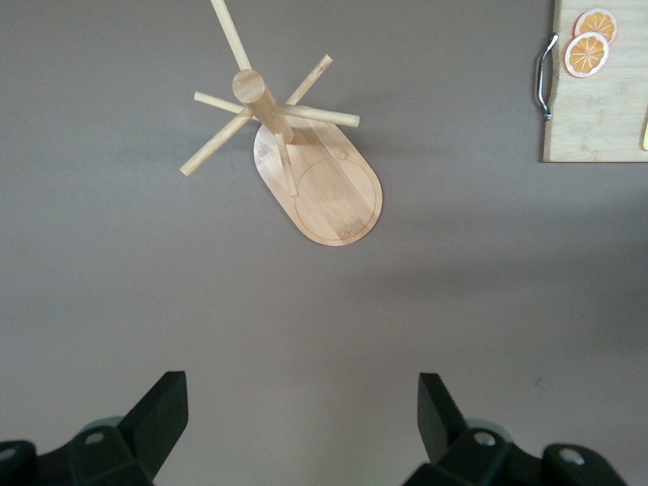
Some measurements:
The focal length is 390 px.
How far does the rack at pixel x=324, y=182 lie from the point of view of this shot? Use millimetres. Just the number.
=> 574
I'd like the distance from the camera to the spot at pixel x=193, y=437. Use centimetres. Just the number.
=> 64.3
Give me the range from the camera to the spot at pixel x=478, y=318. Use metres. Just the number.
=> 0.618
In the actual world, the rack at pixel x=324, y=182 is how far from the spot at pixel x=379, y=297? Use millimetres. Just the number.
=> 195
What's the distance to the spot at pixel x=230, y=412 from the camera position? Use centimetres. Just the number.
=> 63.7
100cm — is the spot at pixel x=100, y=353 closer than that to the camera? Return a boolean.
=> true
